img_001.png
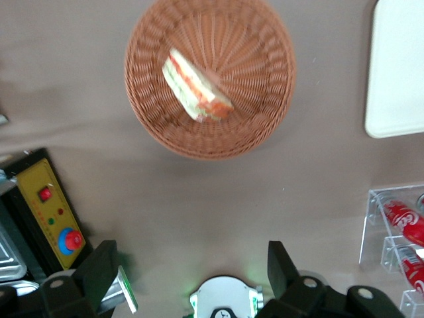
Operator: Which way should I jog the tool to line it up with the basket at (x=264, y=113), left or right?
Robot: right
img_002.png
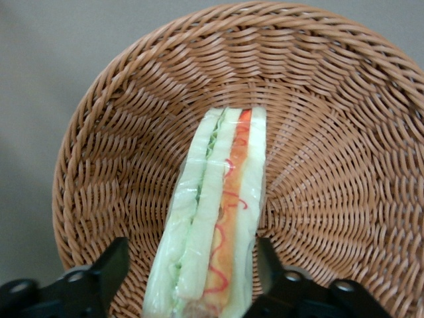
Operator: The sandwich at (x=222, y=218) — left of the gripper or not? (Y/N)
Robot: N
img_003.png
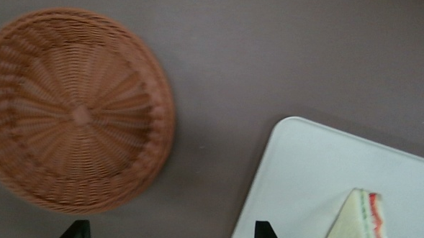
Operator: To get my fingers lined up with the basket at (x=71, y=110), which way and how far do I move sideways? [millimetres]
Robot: left by 177
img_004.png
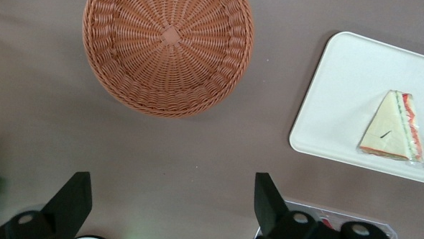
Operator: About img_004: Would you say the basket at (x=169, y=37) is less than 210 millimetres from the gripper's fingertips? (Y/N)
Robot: N
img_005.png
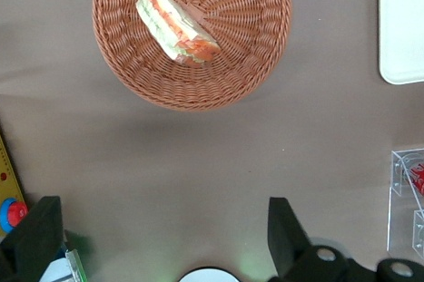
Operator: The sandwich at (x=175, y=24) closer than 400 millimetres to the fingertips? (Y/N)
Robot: Y
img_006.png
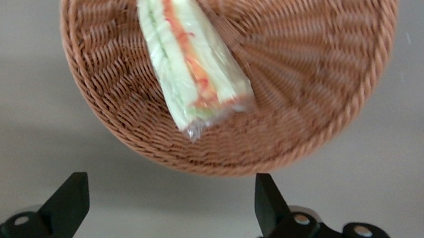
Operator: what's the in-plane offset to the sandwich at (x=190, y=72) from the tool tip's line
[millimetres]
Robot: right by 9, then up by 54
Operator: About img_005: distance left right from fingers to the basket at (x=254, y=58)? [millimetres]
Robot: right by 110
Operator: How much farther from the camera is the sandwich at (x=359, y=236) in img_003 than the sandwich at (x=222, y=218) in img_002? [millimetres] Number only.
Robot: 290
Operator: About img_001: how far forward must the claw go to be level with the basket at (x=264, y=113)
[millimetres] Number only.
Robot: 341
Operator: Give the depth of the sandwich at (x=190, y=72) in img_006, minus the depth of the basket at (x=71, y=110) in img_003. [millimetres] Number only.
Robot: -224
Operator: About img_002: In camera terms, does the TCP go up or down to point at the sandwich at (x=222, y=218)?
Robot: up
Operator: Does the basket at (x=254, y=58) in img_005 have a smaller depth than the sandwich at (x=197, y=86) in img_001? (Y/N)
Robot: N
